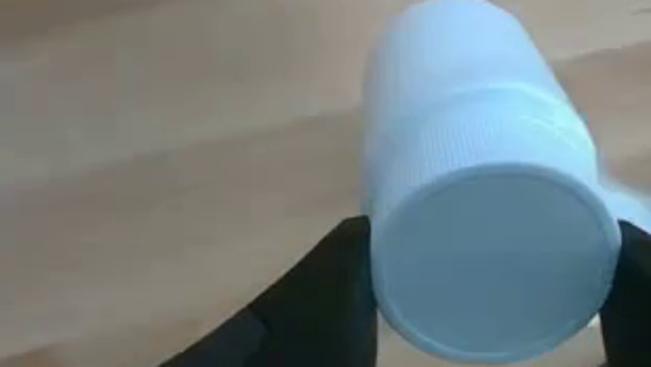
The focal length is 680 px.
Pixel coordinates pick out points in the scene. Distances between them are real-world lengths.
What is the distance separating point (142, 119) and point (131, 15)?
0.085 ft

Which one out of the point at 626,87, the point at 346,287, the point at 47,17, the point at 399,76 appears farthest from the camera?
the point at 626,87

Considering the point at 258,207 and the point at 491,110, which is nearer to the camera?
the point at 491,110

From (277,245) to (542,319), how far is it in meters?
0.12

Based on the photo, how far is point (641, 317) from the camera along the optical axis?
0.08 m

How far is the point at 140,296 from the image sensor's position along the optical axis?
0.20 metres

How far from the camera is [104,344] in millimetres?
197

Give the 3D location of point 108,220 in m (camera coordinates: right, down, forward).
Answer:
(-0.055, 0.009, 0.186)

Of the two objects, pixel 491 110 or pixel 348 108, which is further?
pixel 348 108

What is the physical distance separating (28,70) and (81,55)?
0.038 feet

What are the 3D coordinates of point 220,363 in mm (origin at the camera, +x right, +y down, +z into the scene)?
(-9, 16, 66)

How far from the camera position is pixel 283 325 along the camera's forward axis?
72 mm

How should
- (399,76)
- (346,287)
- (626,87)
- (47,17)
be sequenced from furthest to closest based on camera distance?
(626,87), (47,17), (399,76), (346,287)

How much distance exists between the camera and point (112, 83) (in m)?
0.17

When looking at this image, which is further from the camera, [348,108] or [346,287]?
[348,108]

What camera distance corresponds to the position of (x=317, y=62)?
0.634 feet

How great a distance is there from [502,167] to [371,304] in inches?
1.13

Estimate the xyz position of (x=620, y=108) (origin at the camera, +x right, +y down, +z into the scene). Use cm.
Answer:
(11.4, -2.9, 24.9)

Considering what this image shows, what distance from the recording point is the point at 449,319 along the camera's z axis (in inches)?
3.84

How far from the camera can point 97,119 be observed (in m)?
0.17

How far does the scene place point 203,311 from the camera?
20.6 centimetres

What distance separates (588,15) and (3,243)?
191mm

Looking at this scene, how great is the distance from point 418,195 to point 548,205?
1.7 centimetres
